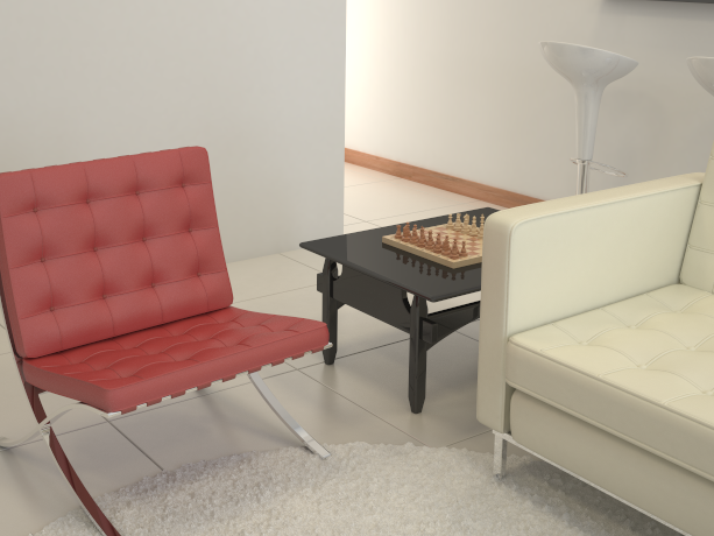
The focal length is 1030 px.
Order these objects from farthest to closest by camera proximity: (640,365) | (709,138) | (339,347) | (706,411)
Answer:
(709,138) > (339,347) > (640,365) > (706,411)

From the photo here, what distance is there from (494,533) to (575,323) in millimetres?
584

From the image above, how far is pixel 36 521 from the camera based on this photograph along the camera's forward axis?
8.71 feet

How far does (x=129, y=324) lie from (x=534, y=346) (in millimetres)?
1135

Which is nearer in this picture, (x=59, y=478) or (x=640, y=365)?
(x=640, y=365)

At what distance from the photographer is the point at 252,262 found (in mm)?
4742

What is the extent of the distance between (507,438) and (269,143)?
2260 millimetres

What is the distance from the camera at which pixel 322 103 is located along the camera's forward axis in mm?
4822

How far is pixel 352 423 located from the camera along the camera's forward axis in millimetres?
3220

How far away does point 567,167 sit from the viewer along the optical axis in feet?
17.8

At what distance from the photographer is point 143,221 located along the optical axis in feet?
9.89

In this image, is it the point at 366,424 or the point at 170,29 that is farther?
the point at 170,29

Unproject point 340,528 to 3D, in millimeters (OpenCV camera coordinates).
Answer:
(-43, 641, 2661)

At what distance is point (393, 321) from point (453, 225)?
1.87ft

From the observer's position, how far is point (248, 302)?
4233mm

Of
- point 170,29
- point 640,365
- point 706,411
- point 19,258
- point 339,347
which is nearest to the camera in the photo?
point 706,411

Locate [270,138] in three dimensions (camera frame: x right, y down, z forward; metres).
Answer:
(-0.40, -0.59, 4.70)

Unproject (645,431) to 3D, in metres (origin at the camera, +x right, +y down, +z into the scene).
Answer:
(0.64, 0.36, 2.41)

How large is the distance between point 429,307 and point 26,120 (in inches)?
69.7

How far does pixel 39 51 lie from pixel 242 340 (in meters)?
1.78

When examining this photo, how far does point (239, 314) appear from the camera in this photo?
10.3 feet

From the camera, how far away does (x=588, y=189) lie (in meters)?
4.91

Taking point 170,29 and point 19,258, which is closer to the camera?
point 19,258
